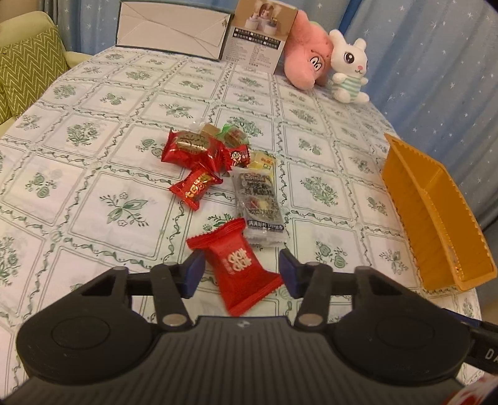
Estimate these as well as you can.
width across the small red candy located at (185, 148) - 4cm
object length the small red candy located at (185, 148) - 6cm
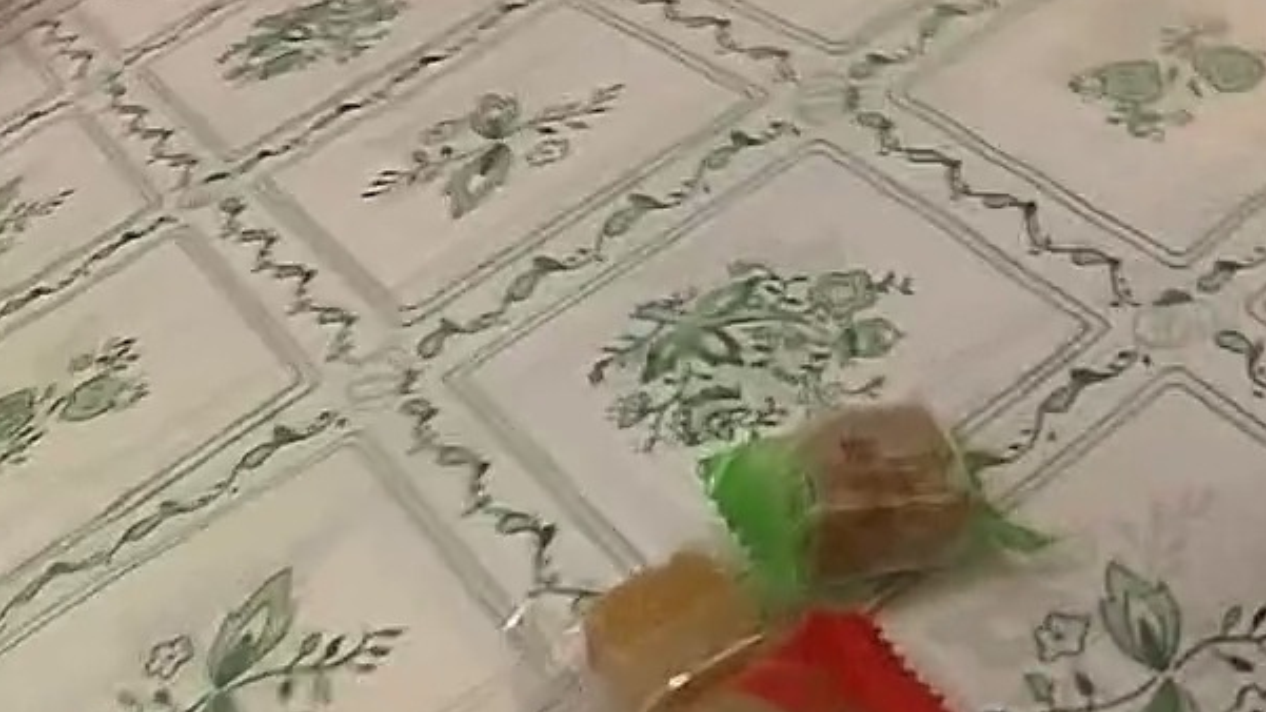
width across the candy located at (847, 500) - 3cm
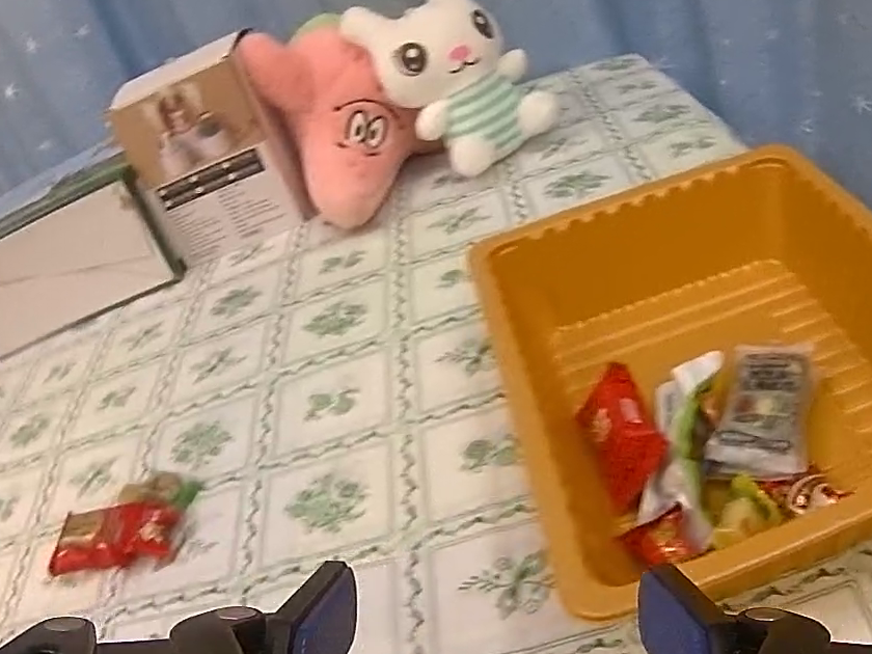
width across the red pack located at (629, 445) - 3cm
